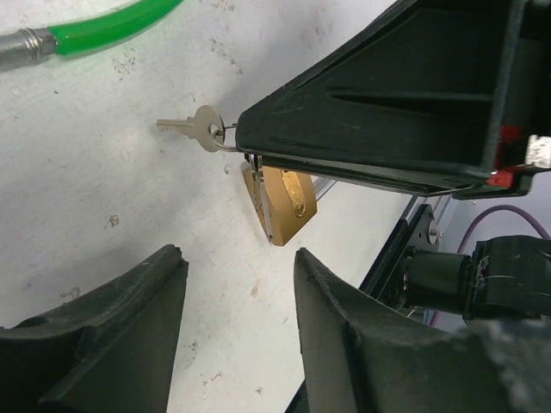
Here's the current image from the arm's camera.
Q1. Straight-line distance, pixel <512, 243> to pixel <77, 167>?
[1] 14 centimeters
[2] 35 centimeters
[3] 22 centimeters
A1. [2] 35 centimeters

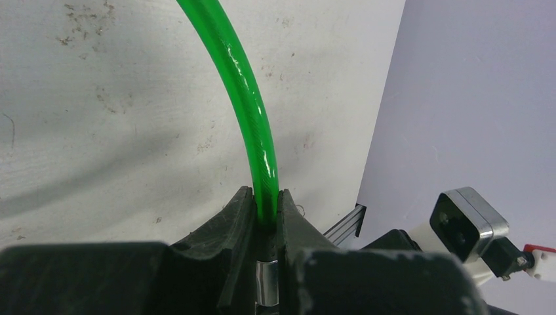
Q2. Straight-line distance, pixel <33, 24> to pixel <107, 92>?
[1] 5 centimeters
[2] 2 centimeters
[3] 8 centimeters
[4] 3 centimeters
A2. [1] 5 centimeters

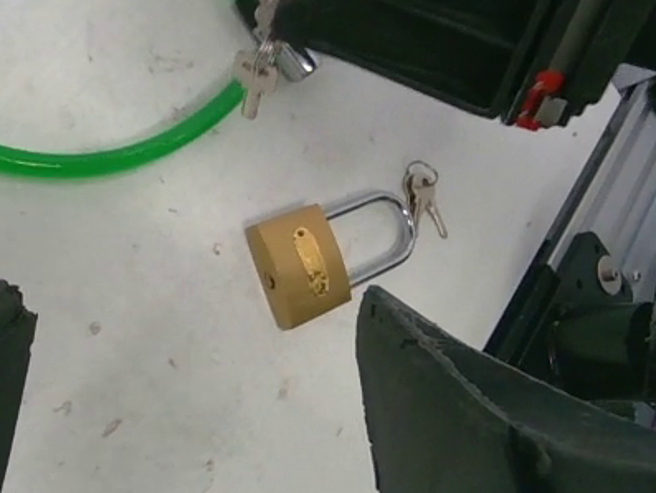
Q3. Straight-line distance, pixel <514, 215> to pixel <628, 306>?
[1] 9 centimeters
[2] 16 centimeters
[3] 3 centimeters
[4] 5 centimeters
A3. [1] 9 centimeters

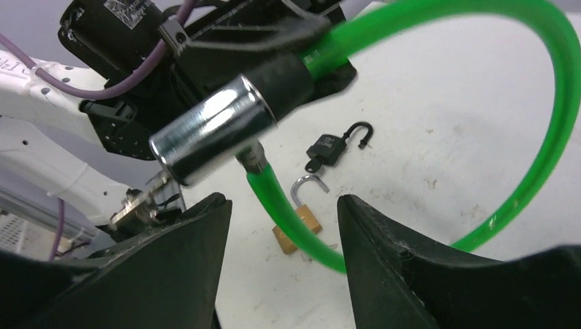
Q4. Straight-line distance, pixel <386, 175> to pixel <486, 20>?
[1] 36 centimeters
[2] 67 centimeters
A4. [1] 36 centimeters

